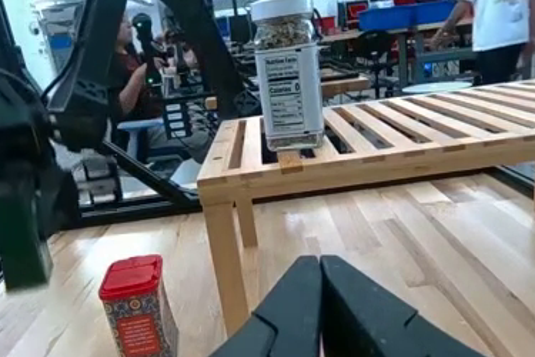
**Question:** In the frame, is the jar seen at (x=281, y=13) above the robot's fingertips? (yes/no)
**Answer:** Yes.

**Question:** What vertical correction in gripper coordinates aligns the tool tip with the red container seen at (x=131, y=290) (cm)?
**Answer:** Move the gripper 13.5cm down.

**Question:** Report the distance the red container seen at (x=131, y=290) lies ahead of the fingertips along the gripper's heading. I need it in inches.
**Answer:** 8.8in in the pointing direction.

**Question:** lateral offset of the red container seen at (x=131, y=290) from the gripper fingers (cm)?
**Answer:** My estimate is 12.5cm to the left.

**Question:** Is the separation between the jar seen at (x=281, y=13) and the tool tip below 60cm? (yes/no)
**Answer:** yes

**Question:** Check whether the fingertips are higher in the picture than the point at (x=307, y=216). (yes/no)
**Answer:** No.

